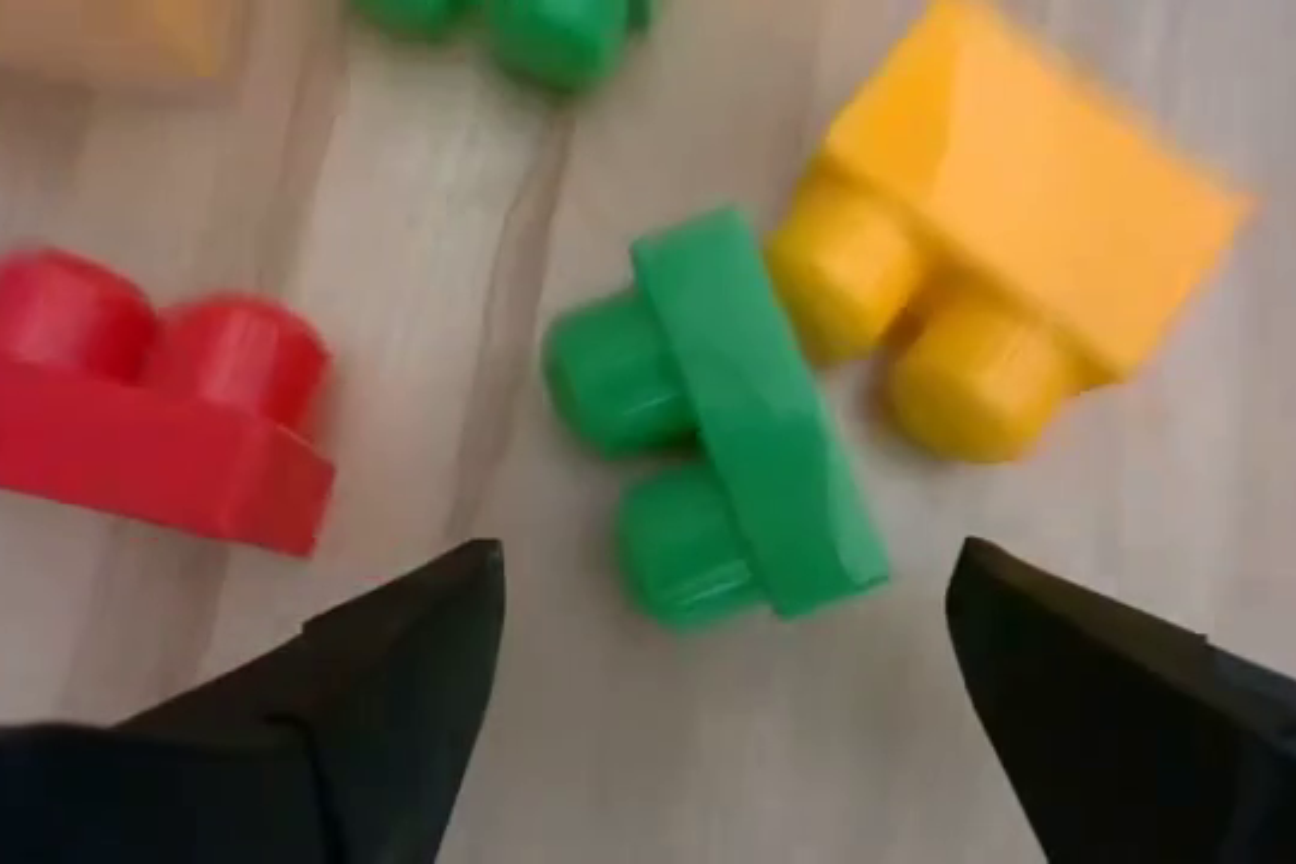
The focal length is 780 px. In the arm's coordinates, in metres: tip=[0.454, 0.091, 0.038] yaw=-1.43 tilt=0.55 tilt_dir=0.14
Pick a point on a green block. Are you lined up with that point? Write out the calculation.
Green block: pixel (718, 452)
Where the gripper would land: (728, 569)
Gap right in the image ≈ -0.002 m
Gap up in the image ≈ 0.016 m
Image right, in the arm's axes = (cos(yaw), sin(yaw)) = (cos(-1.43), sin(-1.43)) = (0.140, -0.990)
Image up, in the arm's axes = (-sin(yaw), cos(yaw)) = (0.990, 0.140)
Move = gap right × image right + gap up × image up = -0.002 × (0.140, -0.990) + 0.016 × (0.990, 0.140) = (0.016, 0.004) m
Goal = tip + move = (0.454, 0.091) + (0.016, 0.004) = (0.470, 0.095) m
Distance to move = √(0.016² + 0.004²) = 0.016 m
Lined up (within 0.02 m)? 0.016 < 0.02, so yes
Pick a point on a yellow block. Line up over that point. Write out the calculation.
Yellow block: pixel (1006, 217)
Where the gripper would land: (728, 569)
Gap right in the image ≈ 0.044 m
Gap up in the image ≈ 0.054 m
Image right, in the arm's axes = (cos(yaw), sin(yaw)) = (cos(-1.43), sin(-1.43)) = (0.140, -0.990)
Image up, in the arm's axes = (-sin(yaw), cos(yaw)) = (0.990, 0.140)
Move = gap right × image right + gap up × image up = 0.044 × (0.140, -0.990) + 0.054 × (0.990, 0.140) = (0.060, -0.036) m
Goal = tip + move = (0.454, 0.091) + (0.060, -0.036) = (0.514, 0.055) m
Distance to move = √(0.060² + (-0.036)²) = 0.070 m
Lined up already (within 0.02 m)? 0.070 ≥ 0.02, so no
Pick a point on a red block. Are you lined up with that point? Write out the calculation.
Red block: pixel (118, 409)
Where the gripper would land: (728, 569)
Gap right in the image ≈ -0.090 m
Gap up in the image ≈ 0.022 m
Image right, in the arm's axes = (cos(yaw), sin(yaw)) = (cos(-1.43), sin(-1.43)) = (0.140, -0.990)
Image up, in the arm's axes = (-sin(yaw), cos(yaw)) = (0.990, 0.140)
Move = gap right × image right + gap up × image up = -0.090 × (0.140, -0.990) + 0.022 × (0.990, 0.140) = (0.009, 0.092) m
Goal = tip + move = (0.454, 0.091) + (0.009, 0.092) = (0.463, 0.183) m
Distance to move = √(0.009² + 0.092²) = 0.092 m
Lined up (within 0.02 m)? 0.092 ≥ 0.02, so no
